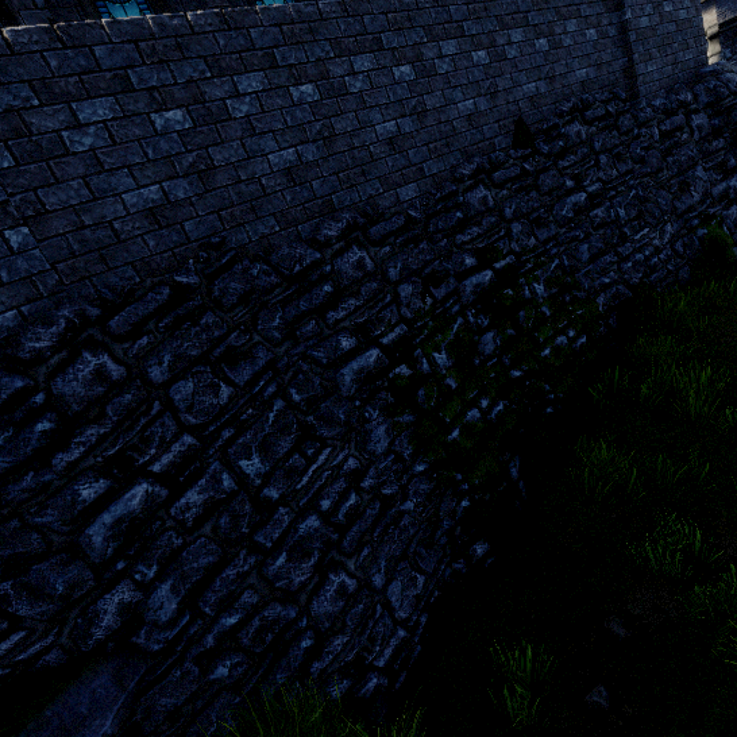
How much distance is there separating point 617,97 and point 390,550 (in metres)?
8.80

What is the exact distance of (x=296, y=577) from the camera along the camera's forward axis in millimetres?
4174

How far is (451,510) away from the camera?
5185 mm

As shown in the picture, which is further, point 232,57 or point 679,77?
point 679,77

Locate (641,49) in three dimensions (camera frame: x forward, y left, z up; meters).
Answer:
(8.36, -5.20, 6.04)

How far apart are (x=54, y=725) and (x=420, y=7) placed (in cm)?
808

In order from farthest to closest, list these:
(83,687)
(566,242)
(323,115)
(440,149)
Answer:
(566,242) → (440,149) → (323,115) → (83,687)

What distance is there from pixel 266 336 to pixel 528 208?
459 centimetres

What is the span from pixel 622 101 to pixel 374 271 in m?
6.55

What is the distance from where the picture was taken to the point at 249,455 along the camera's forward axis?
4.24 m

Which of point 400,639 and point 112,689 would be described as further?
point 400,639

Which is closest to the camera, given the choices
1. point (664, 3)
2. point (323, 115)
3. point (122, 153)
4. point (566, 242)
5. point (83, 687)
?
point (83, 687)

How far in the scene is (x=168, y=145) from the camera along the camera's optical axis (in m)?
4.16

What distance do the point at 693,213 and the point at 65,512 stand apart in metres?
11.3

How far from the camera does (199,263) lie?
4312 mm

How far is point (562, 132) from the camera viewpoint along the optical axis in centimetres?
712

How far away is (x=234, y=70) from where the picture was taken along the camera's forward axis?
446 cm

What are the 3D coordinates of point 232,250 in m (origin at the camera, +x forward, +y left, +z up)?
(4.44, 1.36, 1.18)

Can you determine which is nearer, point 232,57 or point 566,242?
point 232,57

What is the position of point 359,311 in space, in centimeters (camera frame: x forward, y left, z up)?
(506, 10, 66)

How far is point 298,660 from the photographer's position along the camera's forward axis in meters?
4.10

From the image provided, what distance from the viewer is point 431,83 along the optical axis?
5.80 metres

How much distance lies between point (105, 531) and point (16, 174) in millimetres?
2966
